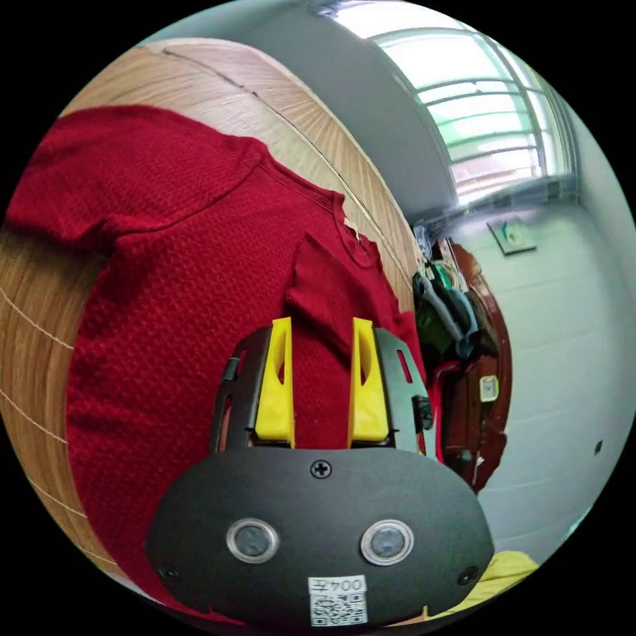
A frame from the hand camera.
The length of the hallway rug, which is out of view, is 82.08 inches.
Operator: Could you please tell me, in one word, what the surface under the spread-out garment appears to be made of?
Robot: Wood
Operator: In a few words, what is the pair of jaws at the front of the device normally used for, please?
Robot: Gripping and picking up objects
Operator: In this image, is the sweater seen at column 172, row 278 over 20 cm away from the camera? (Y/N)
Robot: N.
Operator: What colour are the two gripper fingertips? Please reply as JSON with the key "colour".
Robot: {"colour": "yellow"}
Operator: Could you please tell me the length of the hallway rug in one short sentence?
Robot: The hallway rug is 82.08 inches long.
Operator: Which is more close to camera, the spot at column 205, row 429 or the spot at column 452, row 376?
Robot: spot at column 205, row 429
